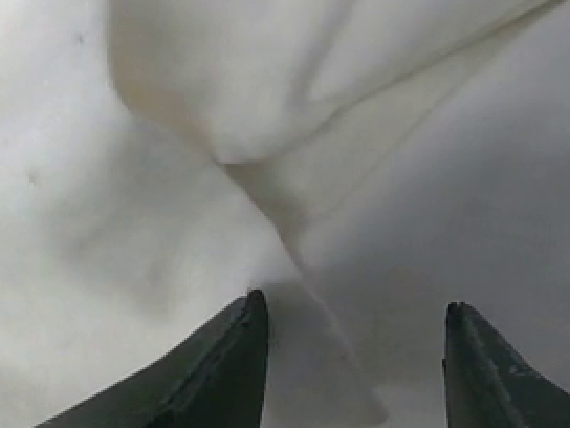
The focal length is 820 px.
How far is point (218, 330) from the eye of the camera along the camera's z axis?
127mm

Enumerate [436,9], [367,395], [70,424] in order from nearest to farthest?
1. [70,424]
2. [436,9]
3. [367,395]

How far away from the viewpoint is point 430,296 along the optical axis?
164mm

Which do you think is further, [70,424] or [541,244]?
[541,244]

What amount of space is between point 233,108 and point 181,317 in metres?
0.04

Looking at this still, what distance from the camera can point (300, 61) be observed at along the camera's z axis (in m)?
0.15

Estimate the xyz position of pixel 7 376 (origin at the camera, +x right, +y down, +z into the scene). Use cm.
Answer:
(-5.4, 3.2, 16.7)

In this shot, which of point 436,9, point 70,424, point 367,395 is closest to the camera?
point 70,424

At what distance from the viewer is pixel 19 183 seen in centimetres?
14.6

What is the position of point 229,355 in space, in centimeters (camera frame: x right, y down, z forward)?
(-0.7, 2.0, 11.7)

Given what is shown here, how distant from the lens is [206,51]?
0.15m

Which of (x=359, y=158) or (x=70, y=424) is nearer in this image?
(x=70, y=424)

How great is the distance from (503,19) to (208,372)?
85 millimetres

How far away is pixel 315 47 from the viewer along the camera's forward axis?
15.1 cm

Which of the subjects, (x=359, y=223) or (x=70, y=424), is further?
(x=359, y=223)

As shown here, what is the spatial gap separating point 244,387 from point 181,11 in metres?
0.07

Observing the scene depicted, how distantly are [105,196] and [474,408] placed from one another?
0.08 metres

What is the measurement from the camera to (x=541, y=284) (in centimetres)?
16.2

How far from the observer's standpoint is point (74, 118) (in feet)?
0.47

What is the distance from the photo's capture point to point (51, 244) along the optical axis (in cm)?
16.0

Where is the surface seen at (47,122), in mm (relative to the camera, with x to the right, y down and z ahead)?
(-40, -15, 144)

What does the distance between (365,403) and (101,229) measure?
0.06 meters

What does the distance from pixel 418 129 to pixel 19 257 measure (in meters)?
0.08
